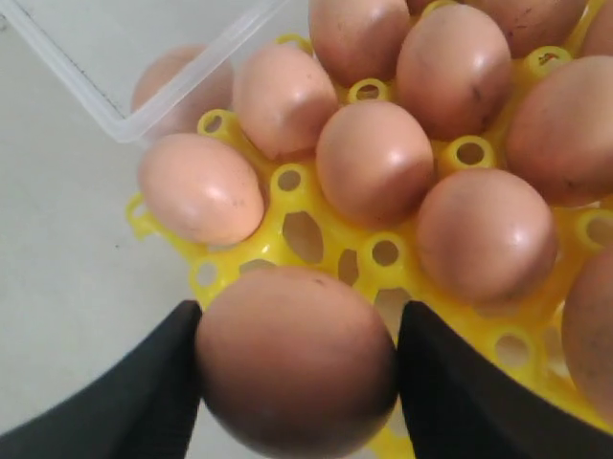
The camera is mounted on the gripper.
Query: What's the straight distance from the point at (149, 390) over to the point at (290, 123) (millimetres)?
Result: 121mm
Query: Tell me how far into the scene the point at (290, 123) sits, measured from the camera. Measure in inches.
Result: 7.1in
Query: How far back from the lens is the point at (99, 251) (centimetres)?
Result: 24.7cm
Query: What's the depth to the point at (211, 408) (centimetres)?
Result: 9.9cm
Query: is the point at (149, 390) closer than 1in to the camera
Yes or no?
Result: no
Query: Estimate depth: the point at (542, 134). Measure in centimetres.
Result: 14.8cm
